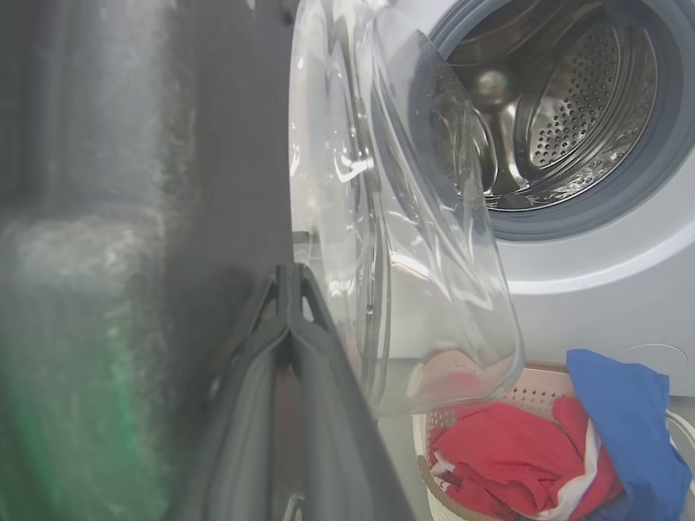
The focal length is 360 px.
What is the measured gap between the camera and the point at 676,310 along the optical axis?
0.534 metres

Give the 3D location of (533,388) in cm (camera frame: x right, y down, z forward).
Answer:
(27.7, 19.3, 56.5)

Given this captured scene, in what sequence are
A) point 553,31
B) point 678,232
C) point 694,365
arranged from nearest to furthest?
point 553,31 → point 678,232 → point 694,365

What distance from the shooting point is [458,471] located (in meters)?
0.492

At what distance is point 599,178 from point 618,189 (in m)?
0.026

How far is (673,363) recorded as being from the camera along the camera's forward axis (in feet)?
1.914

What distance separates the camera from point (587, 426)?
0.473m

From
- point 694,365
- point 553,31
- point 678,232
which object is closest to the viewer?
point 553,31

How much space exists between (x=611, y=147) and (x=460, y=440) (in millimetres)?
439

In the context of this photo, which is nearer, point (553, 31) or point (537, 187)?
point (553, 31)

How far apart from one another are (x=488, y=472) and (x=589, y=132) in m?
0.454

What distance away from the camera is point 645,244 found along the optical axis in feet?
1.669

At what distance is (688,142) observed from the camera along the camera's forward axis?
1.449 feet

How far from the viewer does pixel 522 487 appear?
0.445 meters

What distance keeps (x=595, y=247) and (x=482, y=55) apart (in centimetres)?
30.4

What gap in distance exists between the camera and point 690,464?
41.3 centimetres

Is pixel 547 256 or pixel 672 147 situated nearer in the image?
pixel 672 147

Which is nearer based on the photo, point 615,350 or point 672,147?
point 672,147

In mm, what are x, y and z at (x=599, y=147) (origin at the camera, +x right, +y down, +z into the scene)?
(327, -147, 486)

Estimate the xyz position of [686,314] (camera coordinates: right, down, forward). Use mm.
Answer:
(477, 76, 535)

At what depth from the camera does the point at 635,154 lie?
47.7 centimetres

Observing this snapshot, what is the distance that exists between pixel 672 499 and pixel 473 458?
0.202m

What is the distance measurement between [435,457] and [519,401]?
0.164 metres
